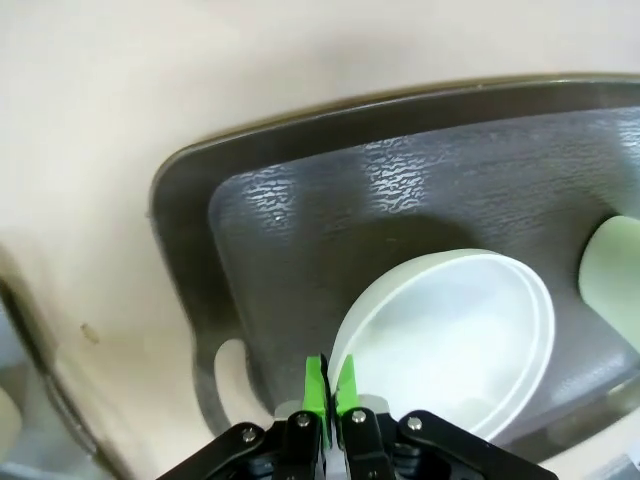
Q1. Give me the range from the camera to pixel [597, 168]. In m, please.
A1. ~0.174 meters

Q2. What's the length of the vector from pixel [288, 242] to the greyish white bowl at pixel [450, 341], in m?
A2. ~0.096 meters

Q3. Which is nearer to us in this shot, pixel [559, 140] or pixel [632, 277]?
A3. Pixel [632, 277]

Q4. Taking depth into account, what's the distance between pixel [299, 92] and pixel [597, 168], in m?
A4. ~0.184 meters

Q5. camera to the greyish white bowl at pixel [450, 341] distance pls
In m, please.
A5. ~0.169 meters

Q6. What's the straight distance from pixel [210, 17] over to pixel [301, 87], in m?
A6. ~0.059 meters

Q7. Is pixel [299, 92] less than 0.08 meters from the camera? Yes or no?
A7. No

